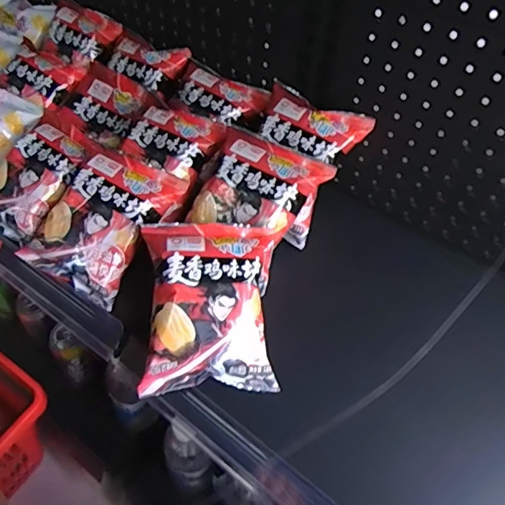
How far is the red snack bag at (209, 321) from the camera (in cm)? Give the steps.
Edges: (194, 224), (194, 386)
Real size ~ 16.6 cm
Size in pixels = 386 - 224 = 162 px
Focal length ~ 480 px
Depth = focal length * real size / size in pixels = 480 * 16.6 / 162 = 49.2 cm
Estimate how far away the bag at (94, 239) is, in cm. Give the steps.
Edges: (190, 174), (96, 304)
Real size ~ 18.6 cm
Size in pixels = sqrt((190 - 96)**2 + (304 - 174)**2) = 160 px
Depth = focal length * real size / size in pixels = 480 * 18.6 / 160 = 55.8 cm
